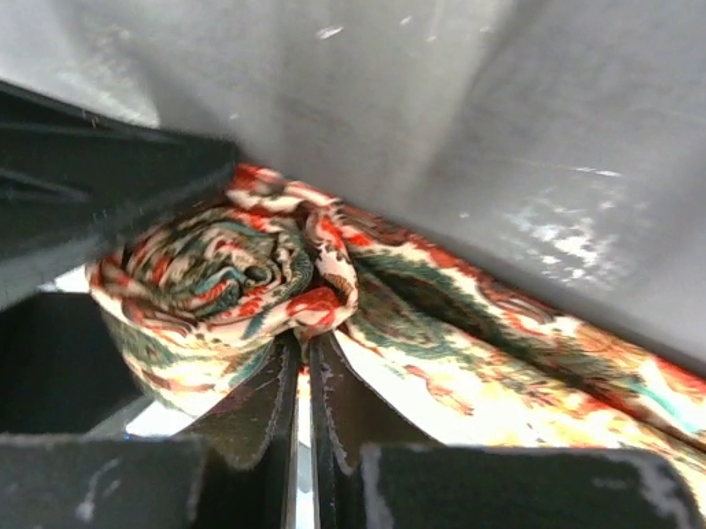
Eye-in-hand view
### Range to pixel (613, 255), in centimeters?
10.0 centimeters

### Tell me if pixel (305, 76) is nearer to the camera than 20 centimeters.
yes

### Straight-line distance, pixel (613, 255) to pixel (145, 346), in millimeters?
102 millimeters

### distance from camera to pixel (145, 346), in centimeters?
12.5 centimeters

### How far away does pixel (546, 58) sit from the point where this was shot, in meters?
0.079 meters

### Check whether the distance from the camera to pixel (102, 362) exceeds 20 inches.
no

